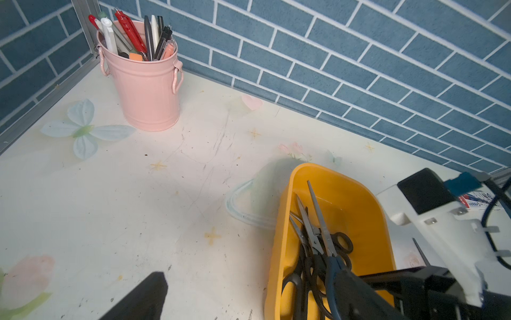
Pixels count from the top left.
> What distance along the pointing axis separates the jaws from the pink pen cup near (x=146, y=91), in mm?
220 mm
> What's the remaining forward stroke to the yellow storage box near (x=277, y=249), in mm?
98 mm
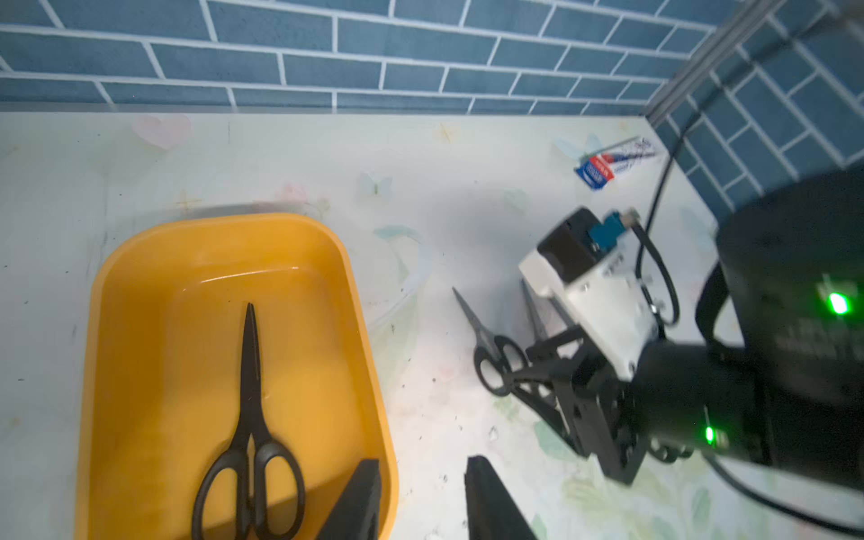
> What distance along the pointing axis separates the jaws from the yellow-orange storage box near (x=141, y=328), in mm?
129 mm
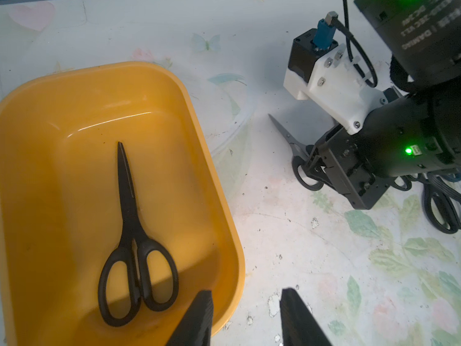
> What distance along the pointing axis separates the jaws from the yellow storage box near (x=37, y=110), in mm?
138 mm
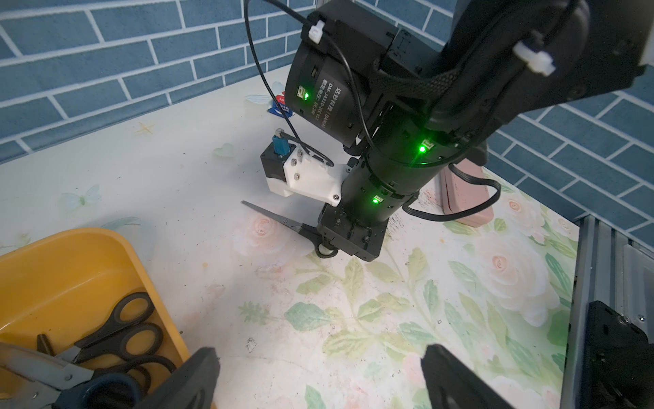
> What distance along the pointing axis separates the jaws from the pink case near (x=463, y=197), in mm?
278 mm
